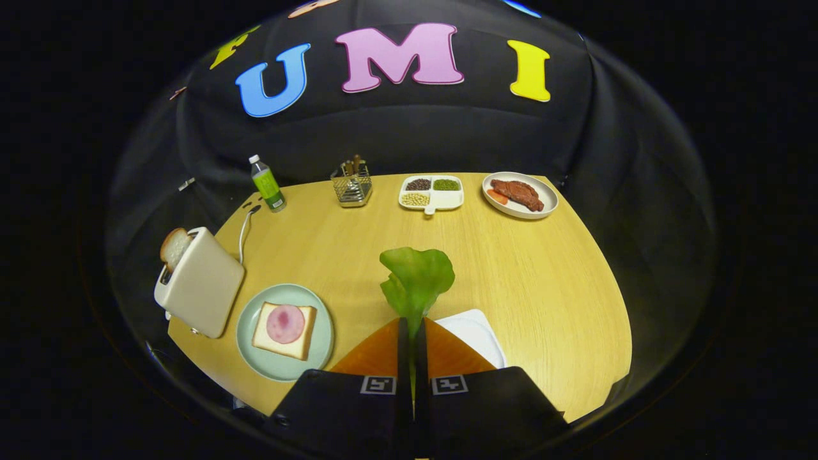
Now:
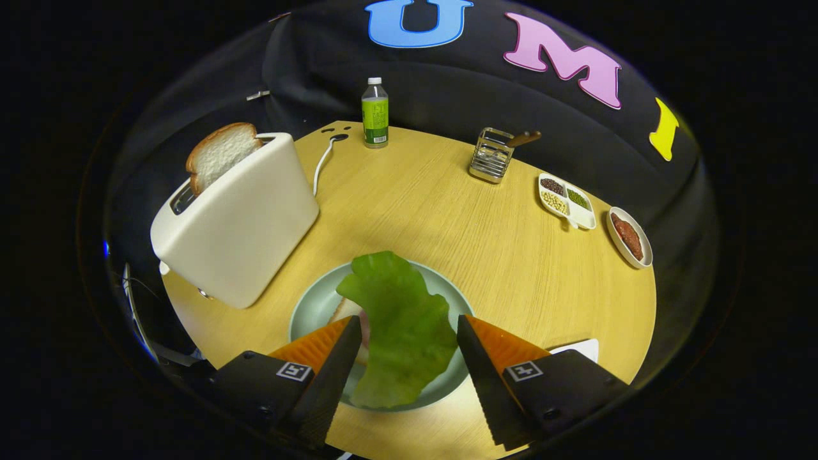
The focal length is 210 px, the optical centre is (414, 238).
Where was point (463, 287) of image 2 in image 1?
[328, 293]
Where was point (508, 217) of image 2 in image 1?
[368, 230]
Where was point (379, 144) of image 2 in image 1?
[279, 207]
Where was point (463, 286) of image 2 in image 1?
[328, 292]
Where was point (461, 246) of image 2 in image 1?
[329, 264]
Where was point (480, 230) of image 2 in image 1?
[343, 249]
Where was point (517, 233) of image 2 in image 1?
[375, 240]
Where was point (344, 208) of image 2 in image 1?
[260, 263]
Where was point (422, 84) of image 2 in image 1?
[294, 143]
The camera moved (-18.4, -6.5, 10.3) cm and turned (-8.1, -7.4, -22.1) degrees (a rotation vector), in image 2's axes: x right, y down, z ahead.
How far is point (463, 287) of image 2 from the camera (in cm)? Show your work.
In image 1: (328, 293)
Lens distortion: too large to triangulate
Estimated depth ≈ 25.5 cm
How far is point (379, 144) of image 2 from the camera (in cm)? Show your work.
In image 1: (279, 207)
Lens distortion: too large to triangulate
Estimated depth ≈ 47.6 cm
